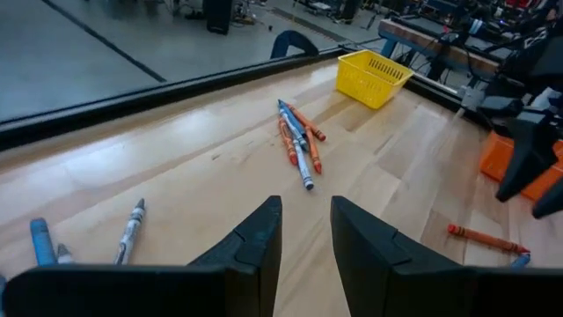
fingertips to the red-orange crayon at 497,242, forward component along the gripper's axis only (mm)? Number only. 160
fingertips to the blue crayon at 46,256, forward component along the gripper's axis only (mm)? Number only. 47
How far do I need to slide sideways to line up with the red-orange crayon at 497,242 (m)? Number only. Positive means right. 0.220
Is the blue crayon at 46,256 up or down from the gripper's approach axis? down
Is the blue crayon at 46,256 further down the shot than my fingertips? Yes.
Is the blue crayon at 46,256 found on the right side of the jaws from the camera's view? No.
